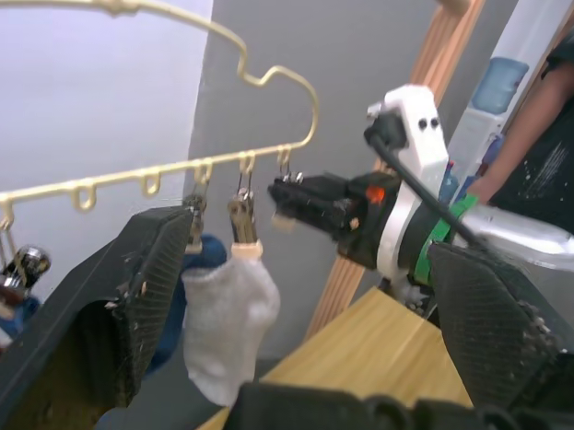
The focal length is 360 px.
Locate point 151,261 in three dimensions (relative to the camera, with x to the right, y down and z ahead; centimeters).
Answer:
(-2.6, 0.9, 7.0)

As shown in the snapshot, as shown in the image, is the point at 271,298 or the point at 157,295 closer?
the point at 157,295

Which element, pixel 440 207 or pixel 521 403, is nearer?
pixel 521 403

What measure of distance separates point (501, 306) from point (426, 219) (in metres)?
0.123

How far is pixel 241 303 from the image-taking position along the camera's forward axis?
248 millimetres

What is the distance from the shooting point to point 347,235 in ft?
0.711

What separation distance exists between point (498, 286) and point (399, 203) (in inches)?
4.84

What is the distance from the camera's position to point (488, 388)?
0.241 feet

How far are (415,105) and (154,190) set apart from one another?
14.3cm

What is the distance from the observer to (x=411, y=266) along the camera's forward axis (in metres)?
0.196

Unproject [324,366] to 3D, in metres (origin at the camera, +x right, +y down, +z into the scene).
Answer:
(0.045, 0.185, 0.436)

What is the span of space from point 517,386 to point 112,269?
79mm

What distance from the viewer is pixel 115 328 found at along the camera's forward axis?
0.062 meters

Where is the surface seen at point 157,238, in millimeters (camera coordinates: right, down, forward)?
(-27, 5, 75)

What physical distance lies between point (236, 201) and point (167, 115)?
0.796 m

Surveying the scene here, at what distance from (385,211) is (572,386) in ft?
0.474

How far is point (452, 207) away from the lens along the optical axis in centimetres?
21.1

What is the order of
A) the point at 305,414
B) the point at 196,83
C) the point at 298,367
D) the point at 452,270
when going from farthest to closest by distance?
1. the point at 196,83
2. the point at 298,367
3. the point at 452,270
4. the point at 305,414

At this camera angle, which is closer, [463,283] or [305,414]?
[305,414]

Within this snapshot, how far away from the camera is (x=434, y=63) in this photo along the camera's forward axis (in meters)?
0.473

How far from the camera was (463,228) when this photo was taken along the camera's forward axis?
0.170 m

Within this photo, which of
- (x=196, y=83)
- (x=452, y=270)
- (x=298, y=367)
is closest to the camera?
(x=452, y=270)

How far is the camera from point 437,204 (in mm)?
174
